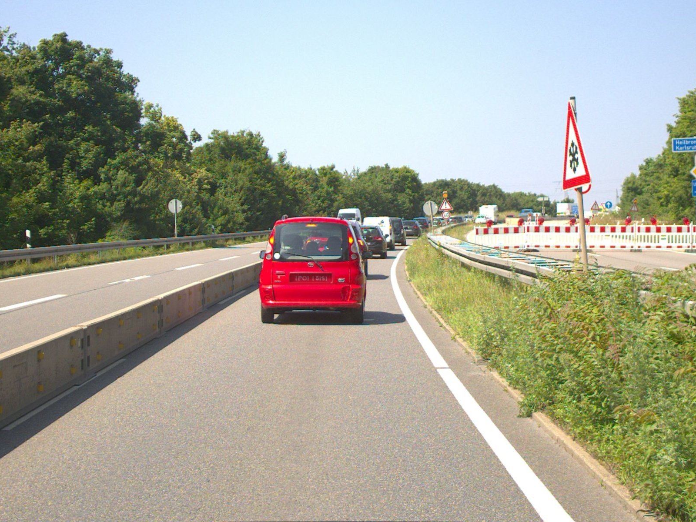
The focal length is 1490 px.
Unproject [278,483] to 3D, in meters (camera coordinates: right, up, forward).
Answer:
(-0.41, -1.30, 8.79)

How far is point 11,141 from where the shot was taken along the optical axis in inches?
2363

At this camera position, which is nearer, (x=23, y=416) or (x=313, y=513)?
(x=313, y=513)

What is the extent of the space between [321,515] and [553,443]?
3049 mm

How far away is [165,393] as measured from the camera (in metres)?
13.5

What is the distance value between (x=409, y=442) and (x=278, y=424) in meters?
1.21

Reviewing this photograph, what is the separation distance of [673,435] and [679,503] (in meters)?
0.32

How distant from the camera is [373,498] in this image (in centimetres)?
834

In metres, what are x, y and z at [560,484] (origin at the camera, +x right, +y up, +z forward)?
(1.25, -1.31, 8.77)

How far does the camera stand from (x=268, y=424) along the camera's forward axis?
11365 millimetres

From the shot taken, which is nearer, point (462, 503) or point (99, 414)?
point (462, 503)

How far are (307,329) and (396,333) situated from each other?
1.48 meters

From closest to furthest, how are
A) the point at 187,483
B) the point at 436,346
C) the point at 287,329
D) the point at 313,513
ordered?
the point at 313,513
the point at 187,483
the point at 436,346
the point at 287,329

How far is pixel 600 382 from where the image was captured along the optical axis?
9753 mm

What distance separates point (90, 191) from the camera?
79379mm

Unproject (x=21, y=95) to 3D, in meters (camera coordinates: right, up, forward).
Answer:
(-15.31, 7.72, 69.79)

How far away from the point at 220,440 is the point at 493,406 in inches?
113

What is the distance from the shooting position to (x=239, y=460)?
963cm

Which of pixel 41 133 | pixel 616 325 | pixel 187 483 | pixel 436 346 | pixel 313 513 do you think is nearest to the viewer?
pixel 313 513

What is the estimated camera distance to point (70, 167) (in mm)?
68800

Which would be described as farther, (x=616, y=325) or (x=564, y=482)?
(x=616, y=325)

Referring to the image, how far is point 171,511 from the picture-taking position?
7902mm

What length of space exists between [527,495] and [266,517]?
5.25 feet
